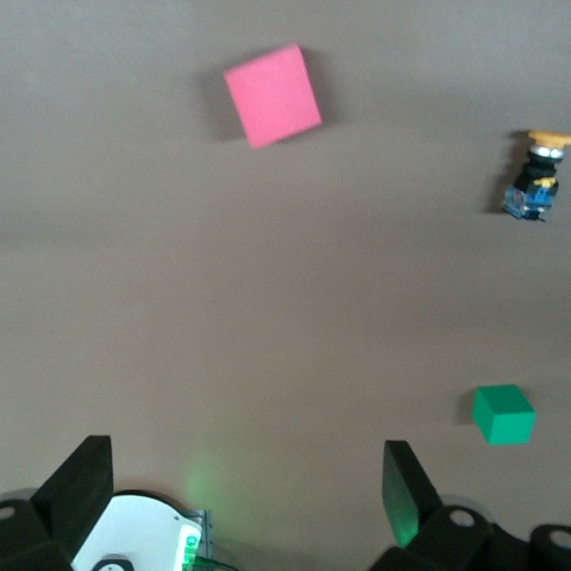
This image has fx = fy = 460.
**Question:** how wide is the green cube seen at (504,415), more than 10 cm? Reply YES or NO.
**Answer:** NO

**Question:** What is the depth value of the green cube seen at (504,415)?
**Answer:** 21.0 in

